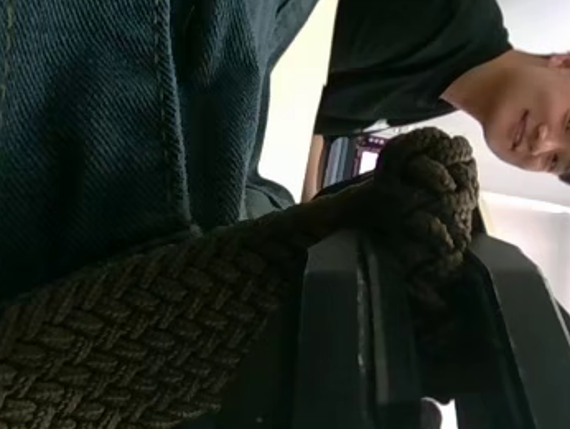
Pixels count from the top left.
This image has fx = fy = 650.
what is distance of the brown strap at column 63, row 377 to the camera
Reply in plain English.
Along the camera's viewing axis, the brown strap at column 63, row 377 is 104 millimeters out.
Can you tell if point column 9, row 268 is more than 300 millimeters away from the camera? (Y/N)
N
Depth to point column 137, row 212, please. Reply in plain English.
Point column 137, row 212 is at a depth of 131 millimeters.
